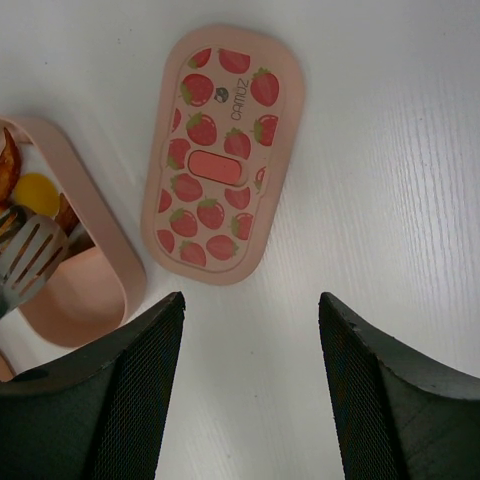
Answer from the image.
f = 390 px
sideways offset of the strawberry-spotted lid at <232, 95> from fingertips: left by 14 mm
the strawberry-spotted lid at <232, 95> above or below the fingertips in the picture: above
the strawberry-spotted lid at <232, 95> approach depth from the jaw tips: 176 mm
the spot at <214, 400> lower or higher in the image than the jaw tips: lower
